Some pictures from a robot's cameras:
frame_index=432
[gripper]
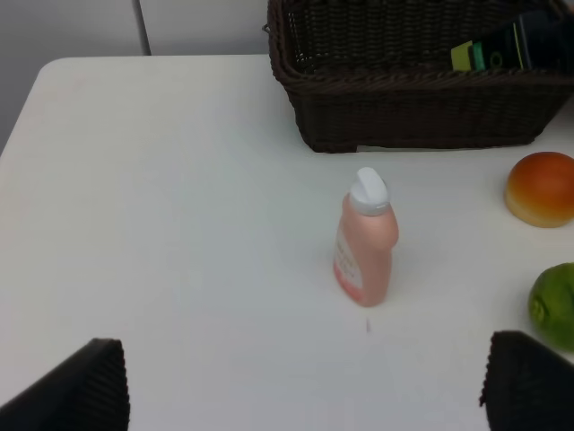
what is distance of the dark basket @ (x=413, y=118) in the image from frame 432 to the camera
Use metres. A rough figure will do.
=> roughly 0.50 m
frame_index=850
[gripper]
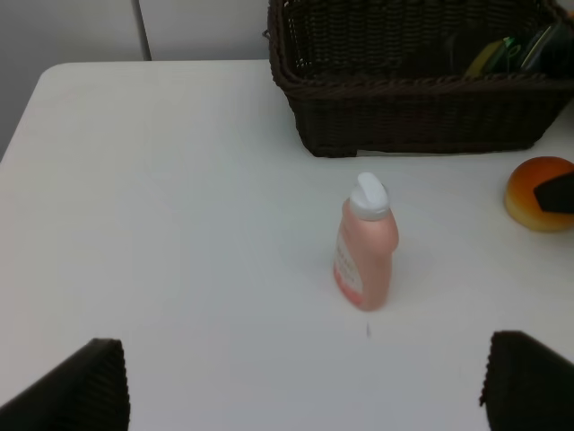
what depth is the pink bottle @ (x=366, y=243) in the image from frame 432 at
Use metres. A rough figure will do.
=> roughly 0.37 m
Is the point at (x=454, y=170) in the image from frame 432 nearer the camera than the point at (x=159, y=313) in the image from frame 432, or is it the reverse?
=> the point at (x=159, y=313) in the image from frame 432
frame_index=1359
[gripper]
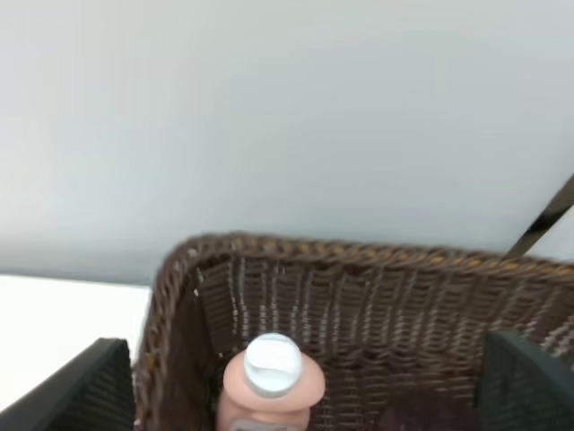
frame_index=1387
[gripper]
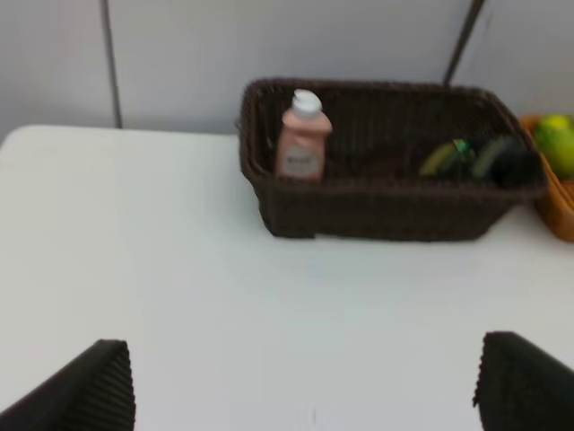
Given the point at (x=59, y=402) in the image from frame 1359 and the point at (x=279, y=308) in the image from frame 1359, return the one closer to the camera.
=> the point at (x=59, y=402) in the image from frame 1359
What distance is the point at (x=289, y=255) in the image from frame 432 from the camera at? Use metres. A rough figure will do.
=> roughly 0.47 m
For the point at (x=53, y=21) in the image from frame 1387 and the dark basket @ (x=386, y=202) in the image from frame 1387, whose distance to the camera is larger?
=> the point at (x=53, y=21) in the image from frame 1387
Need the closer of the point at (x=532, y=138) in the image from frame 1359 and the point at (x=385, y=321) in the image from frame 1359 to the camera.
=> the point at (x=532, y=138) in the image from frame 1359
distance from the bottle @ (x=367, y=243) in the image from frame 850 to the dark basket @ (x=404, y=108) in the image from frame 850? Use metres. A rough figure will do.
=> roughly 0.17 m
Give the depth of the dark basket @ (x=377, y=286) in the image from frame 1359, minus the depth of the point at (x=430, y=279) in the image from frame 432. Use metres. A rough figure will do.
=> -0.10 m
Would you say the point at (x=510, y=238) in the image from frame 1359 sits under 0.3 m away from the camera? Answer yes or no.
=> no
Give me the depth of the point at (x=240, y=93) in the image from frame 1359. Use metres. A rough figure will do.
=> roughly 0.29 m
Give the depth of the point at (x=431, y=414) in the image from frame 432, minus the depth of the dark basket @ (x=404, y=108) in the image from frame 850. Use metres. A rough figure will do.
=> -0.11 m
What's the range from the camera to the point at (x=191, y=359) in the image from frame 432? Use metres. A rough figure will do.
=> roughly 0.40 m
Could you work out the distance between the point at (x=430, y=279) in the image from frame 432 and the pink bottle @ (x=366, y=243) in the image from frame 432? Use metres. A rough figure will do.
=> roughly 0.11 m
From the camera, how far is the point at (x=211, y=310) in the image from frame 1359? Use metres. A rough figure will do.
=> roughly 0.35 m
